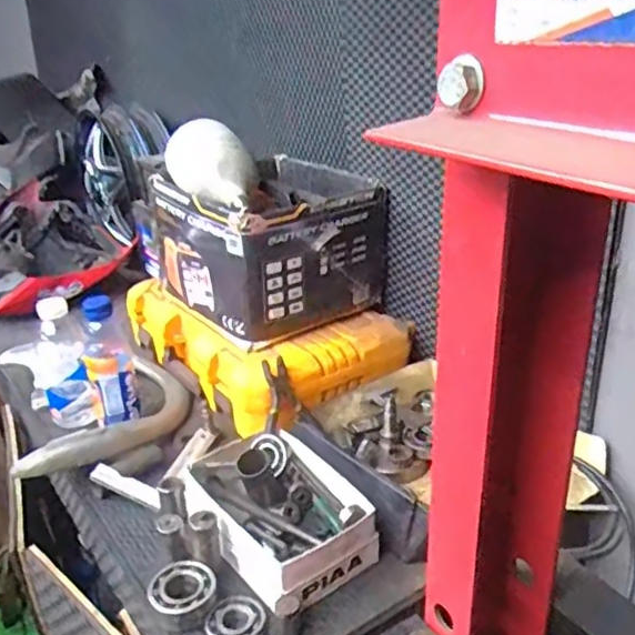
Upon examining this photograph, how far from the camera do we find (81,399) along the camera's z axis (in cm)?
100.3

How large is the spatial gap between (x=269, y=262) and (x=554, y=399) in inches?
20.25

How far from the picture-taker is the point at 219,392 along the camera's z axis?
973 millimetres

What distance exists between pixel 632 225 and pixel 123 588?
723mm

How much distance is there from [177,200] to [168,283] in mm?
147

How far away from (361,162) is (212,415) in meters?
0.449

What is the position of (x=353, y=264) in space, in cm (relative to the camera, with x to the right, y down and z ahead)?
(5.4, -7.9, 101.7)

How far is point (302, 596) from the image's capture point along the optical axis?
2.316 feet

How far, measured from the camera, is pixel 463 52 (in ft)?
1.140

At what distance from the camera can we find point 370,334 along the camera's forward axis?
3.336ft

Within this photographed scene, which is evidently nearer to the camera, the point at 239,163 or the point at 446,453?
the point at 446,453

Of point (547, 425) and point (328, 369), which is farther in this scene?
point (328, 369)

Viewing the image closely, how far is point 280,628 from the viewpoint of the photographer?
697 millimetres

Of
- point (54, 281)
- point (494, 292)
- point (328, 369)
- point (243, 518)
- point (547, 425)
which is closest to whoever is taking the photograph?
point (494, 292)

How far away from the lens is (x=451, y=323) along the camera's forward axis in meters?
0.412

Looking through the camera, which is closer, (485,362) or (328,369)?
(485,362)

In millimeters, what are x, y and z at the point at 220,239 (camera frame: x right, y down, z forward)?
(-131, -106, 915)

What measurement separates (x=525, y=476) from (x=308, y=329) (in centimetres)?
54.9

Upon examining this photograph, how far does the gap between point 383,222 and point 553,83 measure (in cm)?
71.4

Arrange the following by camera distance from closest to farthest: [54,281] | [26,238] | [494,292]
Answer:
[494,292] → [54,281] → [26,238]

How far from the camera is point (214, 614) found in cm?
69.7

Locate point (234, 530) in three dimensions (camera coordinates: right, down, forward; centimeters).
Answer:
(-9.0, 23.2, 73.7)

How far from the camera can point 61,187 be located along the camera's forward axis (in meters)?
1.642
